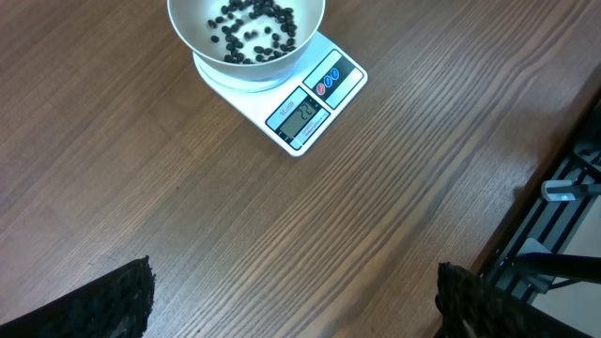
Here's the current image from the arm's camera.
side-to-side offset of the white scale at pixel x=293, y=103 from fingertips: left 0.4 in
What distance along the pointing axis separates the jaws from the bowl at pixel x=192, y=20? 13.0 in
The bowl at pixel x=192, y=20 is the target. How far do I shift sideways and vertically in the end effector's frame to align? left 5.1 in; up 2.9 in
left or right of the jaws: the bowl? left
